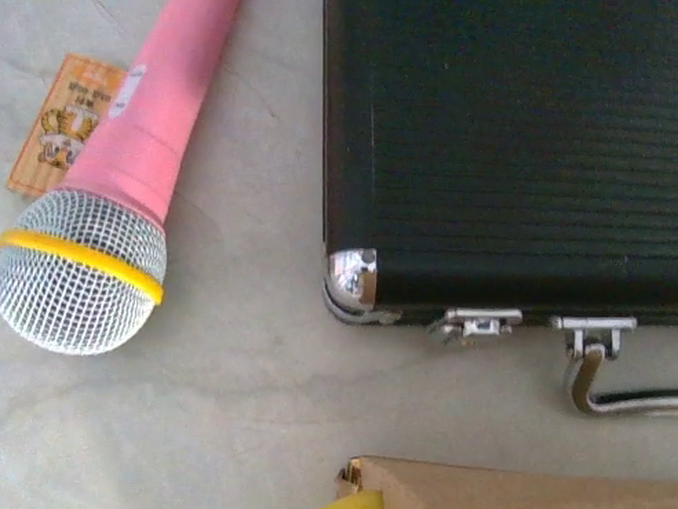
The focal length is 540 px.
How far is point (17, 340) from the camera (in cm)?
20.4
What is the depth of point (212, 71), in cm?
22.0
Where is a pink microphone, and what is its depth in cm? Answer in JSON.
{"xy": [135, 166], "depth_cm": 18.5}
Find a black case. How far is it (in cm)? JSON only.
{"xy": [576, 138], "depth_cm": 17.8}
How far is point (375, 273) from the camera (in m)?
0.16
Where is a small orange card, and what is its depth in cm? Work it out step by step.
Pixel: (55, 113)
Endpoints: (30, 196), (97, 60)
Size in pixels = sqrt((97 - 30)^2 + (196 - 60)^2) = 152 px
Actual size ≈ 6.1 cm
Depth = focal length * actual size / size in pixels = 540 * 6.1 / 152 = 21.7 cm
